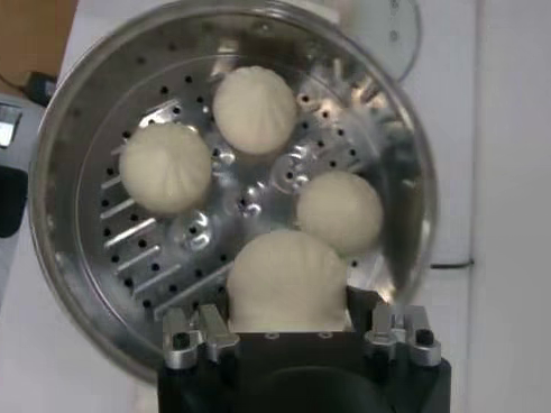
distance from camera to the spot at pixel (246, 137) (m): 0.320
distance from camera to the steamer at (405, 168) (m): 0.311
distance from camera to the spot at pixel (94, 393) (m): 0.417
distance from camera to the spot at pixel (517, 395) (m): 0.492
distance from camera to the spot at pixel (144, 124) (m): 0.334
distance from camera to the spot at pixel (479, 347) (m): 0.495
